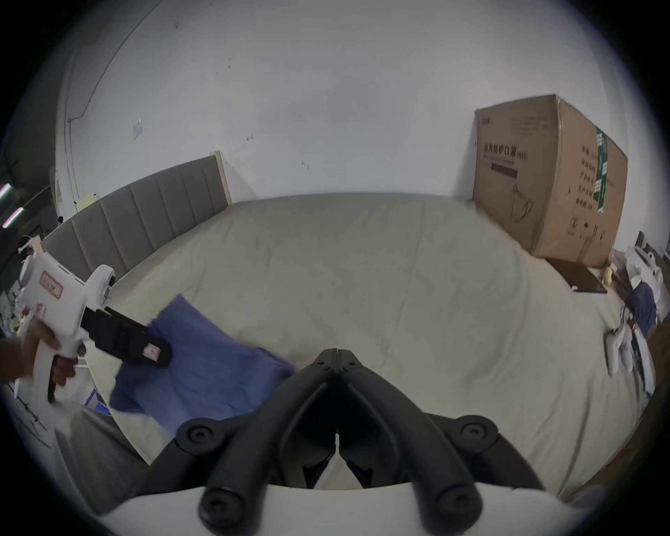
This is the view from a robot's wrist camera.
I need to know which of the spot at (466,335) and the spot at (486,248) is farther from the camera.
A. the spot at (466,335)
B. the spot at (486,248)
B.
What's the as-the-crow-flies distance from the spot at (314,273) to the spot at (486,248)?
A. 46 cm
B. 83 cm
A.
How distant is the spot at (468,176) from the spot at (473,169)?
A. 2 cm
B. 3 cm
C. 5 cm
C.
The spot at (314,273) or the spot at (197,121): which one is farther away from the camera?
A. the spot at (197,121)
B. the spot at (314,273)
A.
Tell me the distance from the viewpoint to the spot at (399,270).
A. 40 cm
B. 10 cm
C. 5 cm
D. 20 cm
A.
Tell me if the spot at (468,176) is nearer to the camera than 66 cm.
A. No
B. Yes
A.
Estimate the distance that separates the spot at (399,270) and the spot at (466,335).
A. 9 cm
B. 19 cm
B.
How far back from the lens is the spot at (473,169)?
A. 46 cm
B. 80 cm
B.
